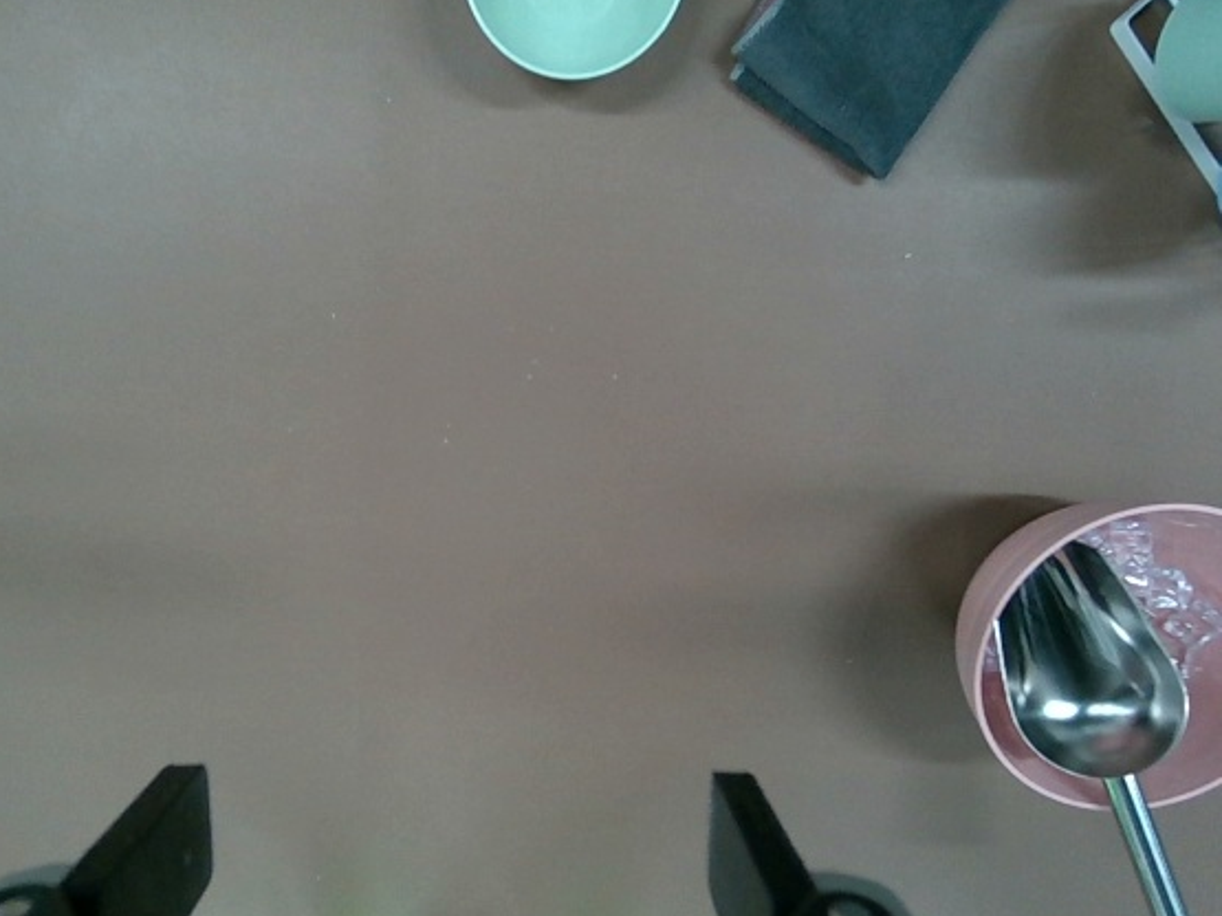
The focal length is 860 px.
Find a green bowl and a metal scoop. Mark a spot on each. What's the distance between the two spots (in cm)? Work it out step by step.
Green bowl: at (569, 14), depth ~ 48.9 cm
Metal scoop: at (1097, 696), depth ~ 50.1 cm
Gap in the image plane ~ 50.7 cm
Depth gap = 50.1 - 48.9 = 1.2 cm
Straight-line distance = sqrt(gap in the image plane**2 + depth gap**2) = sqrt(50.7**2 + 1.2**2) = 50.7 cm
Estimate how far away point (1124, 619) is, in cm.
50.4
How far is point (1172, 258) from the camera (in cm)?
52.8
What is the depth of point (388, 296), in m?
0.545
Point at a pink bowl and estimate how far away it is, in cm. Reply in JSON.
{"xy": [1185, 531], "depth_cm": 53.0}
